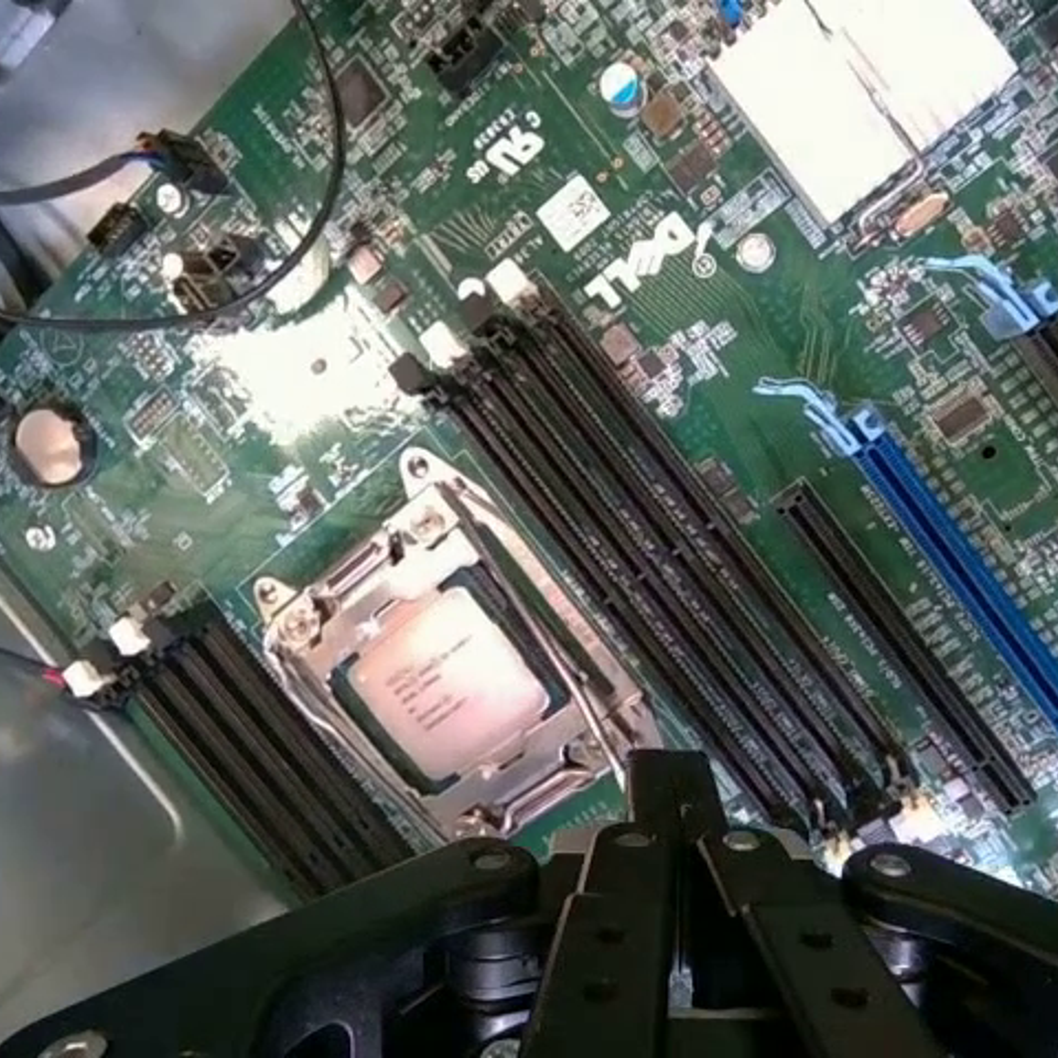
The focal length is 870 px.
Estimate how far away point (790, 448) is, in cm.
19.7
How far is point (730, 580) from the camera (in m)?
0.20
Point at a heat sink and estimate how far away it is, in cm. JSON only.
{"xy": [856, 91], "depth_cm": 16.9}
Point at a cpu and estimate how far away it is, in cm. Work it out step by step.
Pixel: (444, 673)
Edges: (384, 622), (510, 753)
Apparent span = √((510 - 384)² + (753 - 622)²) = 182 px
True span ≈ 4.6 cm
Depth = focal length × true span / apparent span = 870 × 4.6 / 182 = 22.0 cm
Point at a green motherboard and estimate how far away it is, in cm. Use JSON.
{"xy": [208, 375], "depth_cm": 22.0}
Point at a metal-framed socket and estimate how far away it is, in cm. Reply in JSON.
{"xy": [364, 578], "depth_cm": 21.9}
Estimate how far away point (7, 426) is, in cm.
23.5
